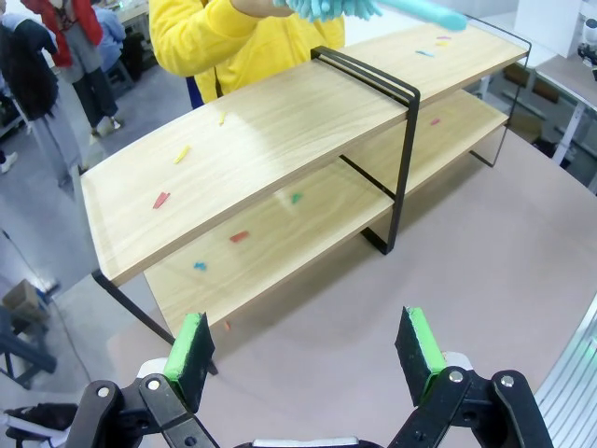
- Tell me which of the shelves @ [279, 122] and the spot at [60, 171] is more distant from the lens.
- The spot at [60, 171]
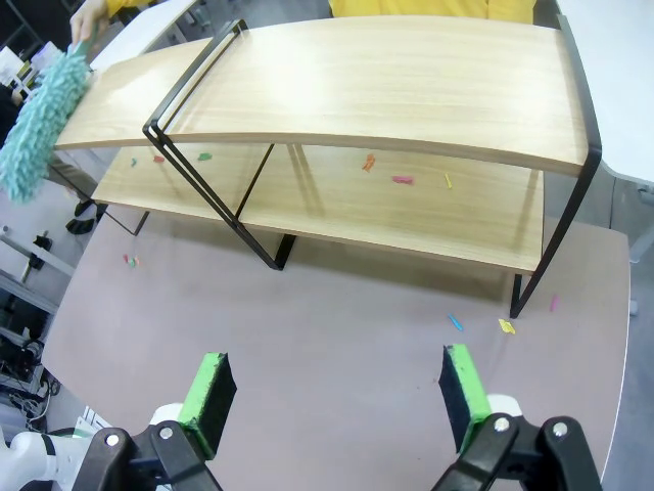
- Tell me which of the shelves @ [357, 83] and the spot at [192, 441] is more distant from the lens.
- The shelves @ [357, 83]
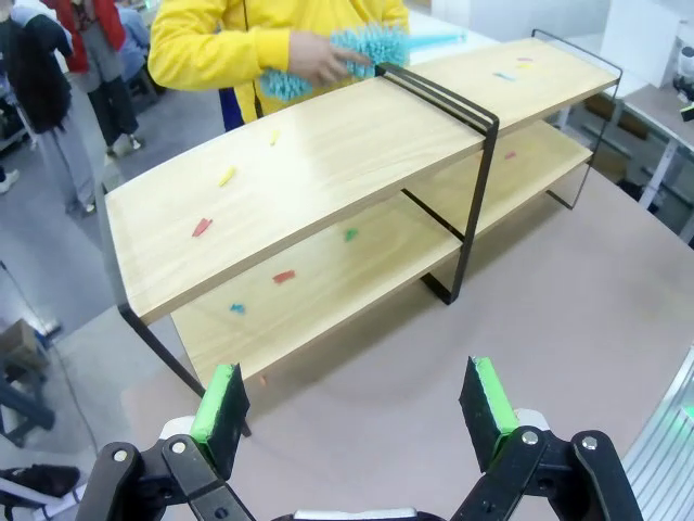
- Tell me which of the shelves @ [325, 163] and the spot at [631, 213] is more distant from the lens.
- The spot at [631, 213]
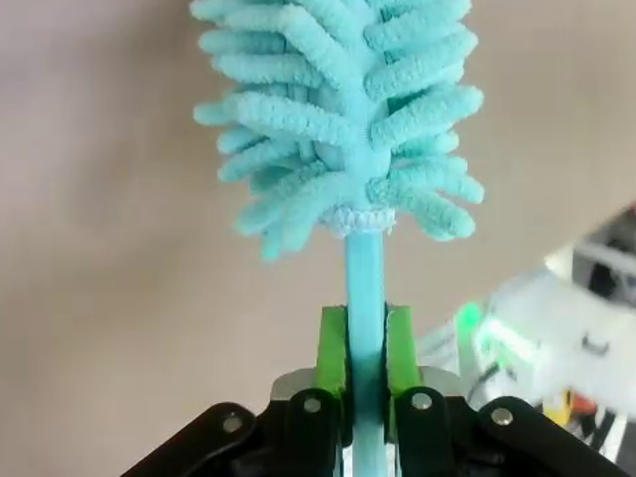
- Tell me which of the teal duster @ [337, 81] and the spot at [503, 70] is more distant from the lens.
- The spot at [503, 70]
